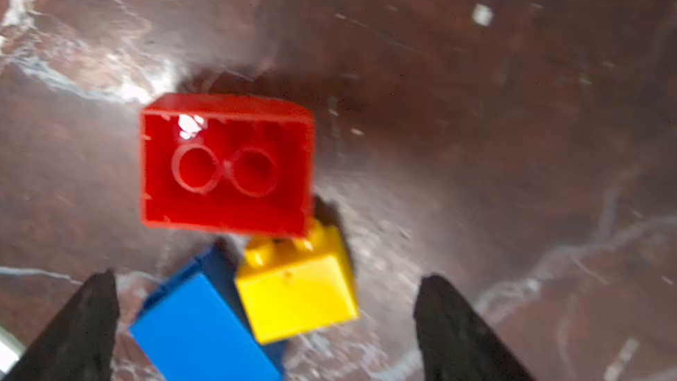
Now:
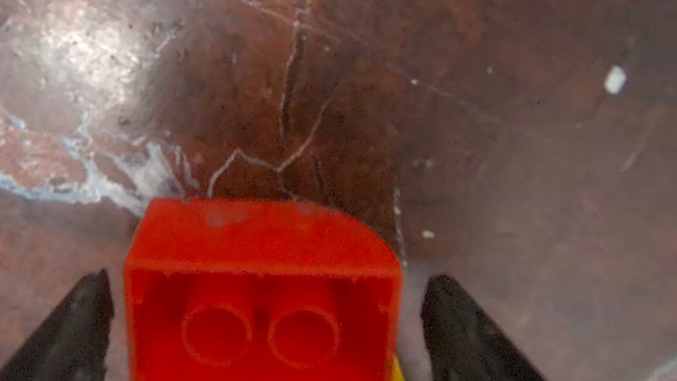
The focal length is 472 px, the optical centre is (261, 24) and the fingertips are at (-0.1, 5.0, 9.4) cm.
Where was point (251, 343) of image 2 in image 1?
[218, 175]
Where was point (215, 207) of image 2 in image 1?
[204, 99]
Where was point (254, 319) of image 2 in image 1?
[220, 157]
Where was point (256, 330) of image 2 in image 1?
[221, 165]
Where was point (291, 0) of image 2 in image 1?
out of view
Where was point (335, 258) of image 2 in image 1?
[270, 111]
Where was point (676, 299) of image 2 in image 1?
[553, 193]
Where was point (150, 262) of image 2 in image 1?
[155, 111]
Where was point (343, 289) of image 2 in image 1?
[276, 134]
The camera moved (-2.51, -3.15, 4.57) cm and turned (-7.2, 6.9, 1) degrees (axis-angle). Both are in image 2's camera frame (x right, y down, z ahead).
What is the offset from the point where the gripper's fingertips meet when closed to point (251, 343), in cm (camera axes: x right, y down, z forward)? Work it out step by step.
Same point in image 1: (218, 175)
Lens distortion: small
Without the rotation = (218, 175) rotated by (7.2, -6.9, -1) degrees = (164, 115)
Parallax in y = 115 − 343 = -228 px
Pixels from centre = 115 − 24 = 91 px
Depth = (focal length × move down − pixels from centre × move ahead) / parallax = (472 × (-3.15) − 91 × 4.57) / (-228) = (-1486.8 − 415.87) / (-228) = -1902.67 / (-228) = 8.3 cm
Right of the camera ≈ -0.2 cm
Down from the camera ≈ 5.2 cm
Offset = (right, down, depth) − fingertips = (-0.2, 5.2, 8.3) − (-0.1, 5.0, 9.4) = (-0.1, 0.2, -1.1) cm
If I closed now, would that point be between the fingertips? yes
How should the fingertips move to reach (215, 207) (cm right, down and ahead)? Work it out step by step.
Same point in image 1: (204, 99)
Lens distortion: small
Without the rotation = (204, 99) rotated by (7.2, -6.9, -1) degrees = (147, 41)
Parallax in y = 41 − 207 = -166 px
Pixels from centre = 41 − 24 = 17 px
Depth = (focal length × move down − pixels from centre × move ahead) / parallax = (472 × (-3.15) − 17 × 4.57) / (-166) = (-1486.8 − 77.69) / (-166) = -1564.49 / (-166) = 9.4 cm
Right of the camera ≈ -0.9 cm
Down from the camera ≈ 3.4 cm
Offset = (right, down, depth) − fingertips = (-0.9, 3.4, 9.4) − (-0.1, 5.0, 9.4) = (-0.8, -1.6, 0.0) cm
If I closed now, would that point be between the fingertips? maybe
